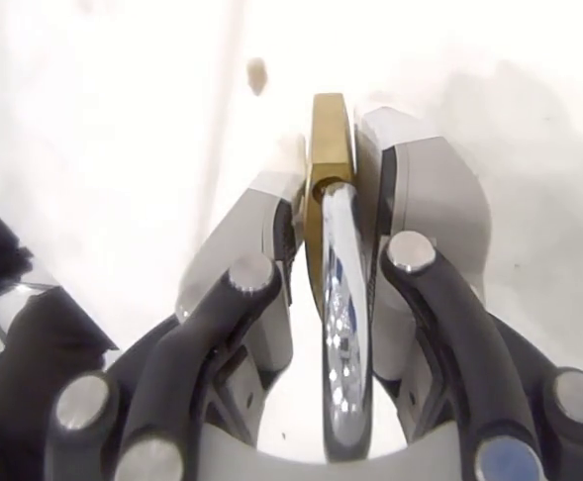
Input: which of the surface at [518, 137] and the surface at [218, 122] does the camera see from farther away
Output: The surface at [218, 122].
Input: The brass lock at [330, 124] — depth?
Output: 10.1 cm.
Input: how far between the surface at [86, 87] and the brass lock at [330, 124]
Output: 22.3 cm.
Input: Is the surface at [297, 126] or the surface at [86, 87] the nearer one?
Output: The surface at [297, 126].
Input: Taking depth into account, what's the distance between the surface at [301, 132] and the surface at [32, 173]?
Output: 30.7 cm.
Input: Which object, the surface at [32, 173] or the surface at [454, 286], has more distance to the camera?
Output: The surface at [32, 173].
